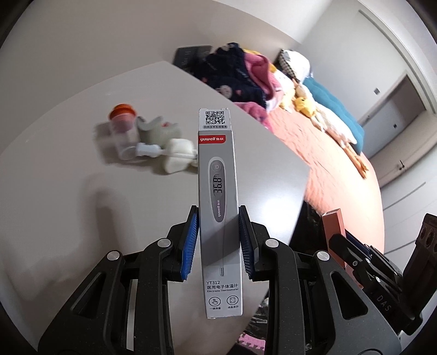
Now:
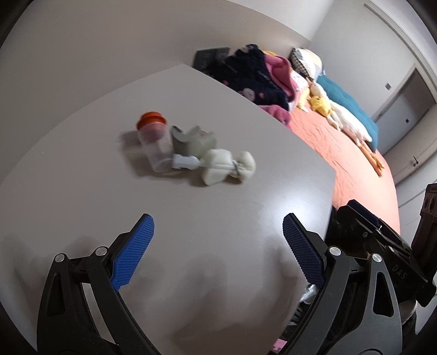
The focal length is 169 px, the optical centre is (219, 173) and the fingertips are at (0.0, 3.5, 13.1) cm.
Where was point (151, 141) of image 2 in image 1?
[121, 131]
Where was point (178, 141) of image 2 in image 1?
[141, 129]
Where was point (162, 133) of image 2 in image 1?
[131, 124]
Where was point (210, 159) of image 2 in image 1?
[171, 147]
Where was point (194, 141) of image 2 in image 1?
[157, 130]
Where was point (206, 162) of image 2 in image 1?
[167, 150]
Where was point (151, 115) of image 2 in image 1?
[122, 107]
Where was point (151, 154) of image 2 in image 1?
[119, 143]
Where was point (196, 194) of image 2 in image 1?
[157, 182]
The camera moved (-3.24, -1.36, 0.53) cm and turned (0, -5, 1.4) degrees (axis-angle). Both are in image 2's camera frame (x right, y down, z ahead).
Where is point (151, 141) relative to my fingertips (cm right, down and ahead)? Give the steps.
Same point in image 1: (121, 131)
Lens distortion: too large to triangulate
Estimated depth ~ 19.6 cm
Right of the camera ~ -8.5 cm
Down from the camera ~ -4.0 cm
Offset = (right, down, depth) - fingertips = (-8.5, -4.0, 19.6) - (0.0, 3.5, 13.1) = (-8.5, -7.5, 6.5) cm
Between the fingers? no
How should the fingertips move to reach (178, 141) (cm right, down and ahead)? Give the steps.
Same point in image 1: (141, 129)
Lens distortion: too large to triangulate
Estimated depth ~ 17.8 cm
Right of the camera ~ -4.5 cm
Down from the camera ~ -3.6 cm
Offset = (right, down, depth) - fingertips = (-4.5, -3.6, 17.8) - (0.0, 3.5, 13.1) = (-4.5, -7.1, 4.7) cm
Between the fingers? no
